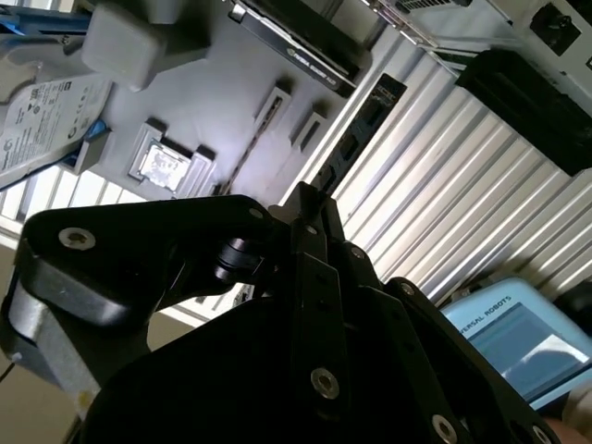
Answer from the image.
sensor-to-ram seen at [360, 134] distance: 14.7 centimeters
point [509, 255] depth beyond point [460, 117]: 7.1 centimeters
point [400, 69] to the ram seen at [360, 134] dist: 18.6 centimeters
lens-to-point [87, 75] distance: 24.6 centimeters
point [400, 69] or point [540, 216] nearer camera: point [400, 69]
